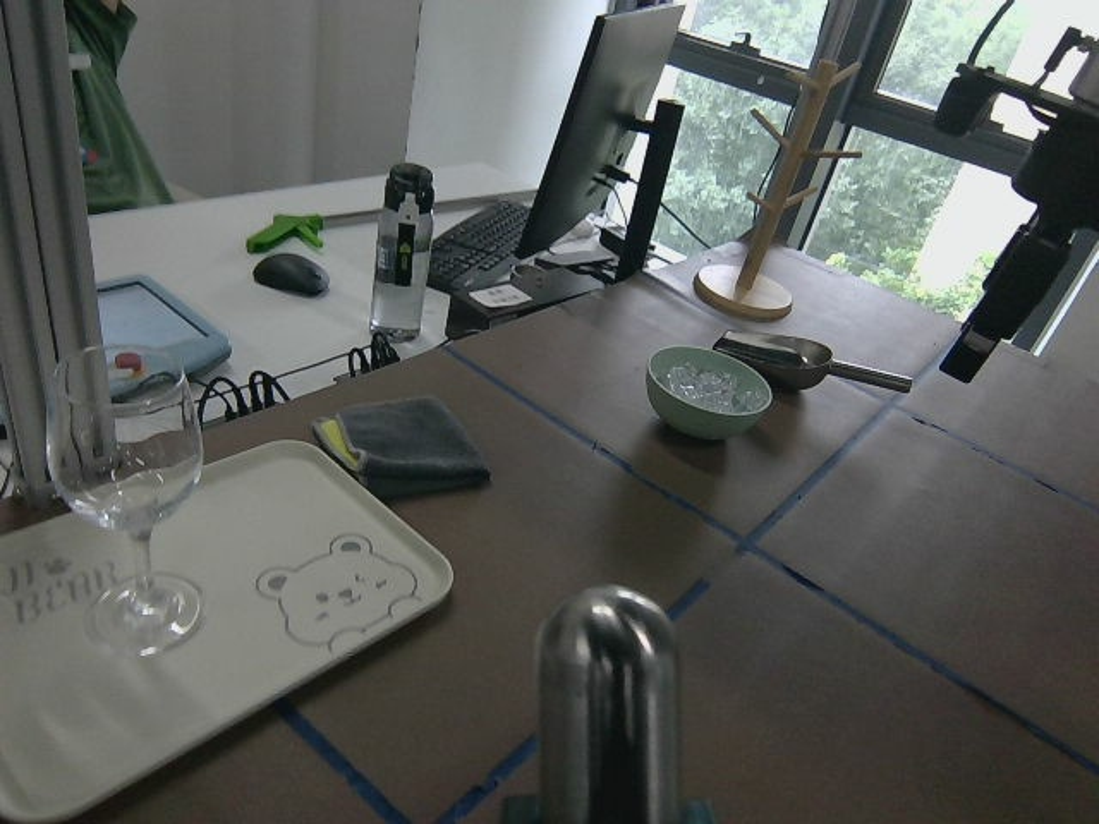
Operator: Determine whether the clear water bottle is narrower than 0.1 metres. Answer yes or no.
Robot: yes
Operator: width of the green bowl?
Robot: Something like 0.116 metres.
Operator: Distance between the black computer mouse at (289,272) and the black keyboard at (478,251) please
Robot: approx 0.278 metres
